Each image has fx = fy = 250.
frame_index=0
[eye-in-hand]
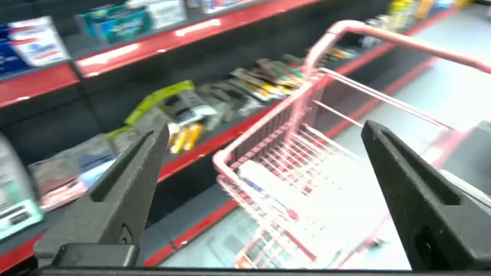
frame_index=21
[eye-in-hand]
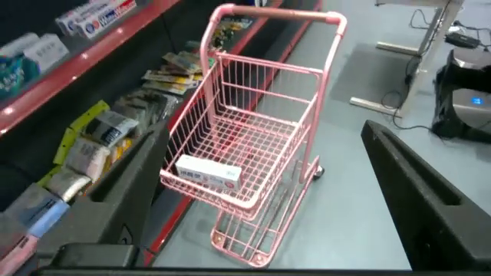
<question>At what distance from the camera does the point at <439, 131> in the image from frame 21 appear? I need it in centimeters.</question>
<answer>Around 136.2 cm</answer>
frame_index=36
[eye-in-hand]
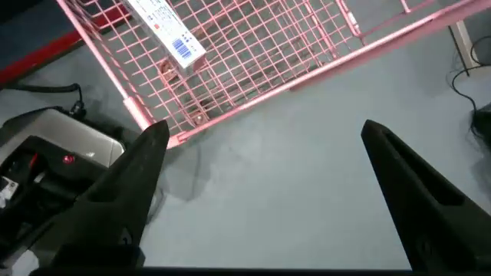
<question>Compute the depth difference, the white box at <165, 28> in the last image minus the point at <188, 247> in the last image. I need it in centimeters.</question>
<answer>Around -73.5 cm</answer>
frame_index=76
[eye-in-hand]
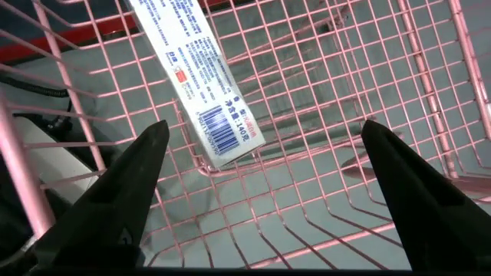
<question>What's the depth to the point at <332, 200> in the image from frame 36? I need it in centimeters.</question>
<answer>Around 110.9 cm</answer>
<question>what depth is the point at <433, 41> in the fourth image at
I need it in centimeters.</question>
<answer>Around 86.8 cm</answer>
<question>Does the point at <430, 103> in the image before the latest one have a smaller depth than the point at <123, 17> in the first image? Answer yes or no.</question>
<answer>No</answer>
